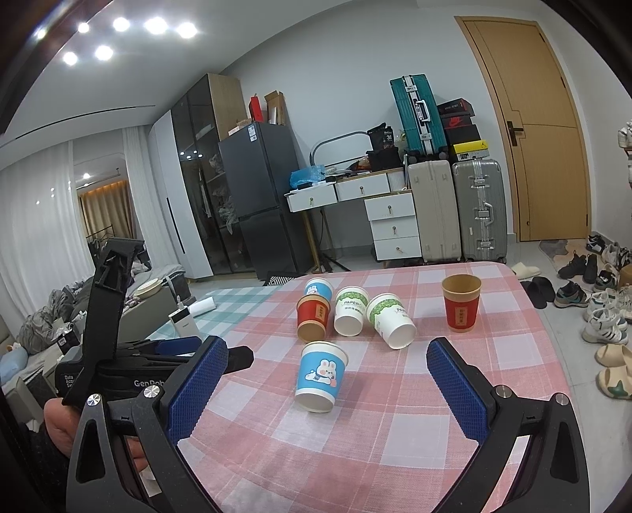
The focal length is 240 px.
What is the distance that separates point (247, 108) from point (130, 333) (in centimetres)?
264.5

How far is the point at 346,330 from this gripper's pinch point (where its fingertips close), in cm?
33.8

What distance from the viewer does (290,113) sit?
82.48 inches

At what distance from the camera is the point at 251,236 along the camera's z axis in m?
2.24

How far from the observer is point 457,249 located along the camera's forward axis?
1561 millimetres

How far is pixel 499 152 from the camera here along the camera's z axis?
4.928 feet

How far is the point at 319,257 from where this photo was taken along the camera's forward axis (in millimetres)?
2325

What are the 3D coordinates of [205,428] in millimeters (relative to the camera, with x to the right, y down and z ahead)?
(-194, 250, 294)

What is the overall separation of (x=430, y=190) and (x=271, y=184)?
1.27 metres

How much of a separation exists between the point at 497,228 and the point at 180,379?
1.79 meters

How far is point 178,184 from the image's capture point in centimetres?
248.6

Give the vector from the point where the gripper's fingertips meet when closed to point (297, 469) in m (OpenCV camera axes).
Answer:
(-0.035, 0.199, 0.089)

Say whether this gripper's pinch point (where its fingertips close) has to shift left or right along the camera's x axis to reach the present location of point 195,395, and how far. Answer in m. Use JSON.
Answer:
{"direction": "left", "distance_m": 0.053}

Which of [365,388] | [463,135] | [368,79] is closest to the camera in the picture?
[365,388]

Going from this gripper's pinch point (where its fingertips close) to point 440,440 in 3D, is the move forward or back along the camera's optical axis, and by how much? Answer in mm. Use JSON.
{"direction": "forward", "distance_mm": 79}

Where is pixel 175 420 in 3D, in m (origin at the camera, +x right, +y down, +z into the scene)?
(-0.053, 0.051, 0.061)

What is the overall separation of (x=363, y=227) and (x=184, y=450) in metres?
2.25

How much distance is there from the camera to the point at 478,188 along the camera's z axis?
1306 mm

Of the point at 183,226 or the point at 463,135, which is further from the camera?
the point at 183,226

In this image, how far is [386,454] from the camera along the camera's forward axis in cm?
21.5

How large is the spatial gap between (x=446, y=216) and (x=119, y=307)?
5.721 ft

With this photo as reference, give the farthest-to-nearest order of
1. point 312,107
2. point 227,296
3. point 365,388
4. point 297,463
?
point 312,107, point 227,296, point 365,388, point 297,463

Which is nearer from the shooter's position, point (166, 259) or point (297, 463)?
point (297, 463)

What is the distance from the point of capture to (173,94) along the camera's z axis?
1971 millimetres

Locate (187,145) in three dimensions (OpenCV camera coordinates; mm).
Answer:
(-1652, -1520, 2244)

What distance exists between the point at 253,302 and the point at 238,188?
1.52 m
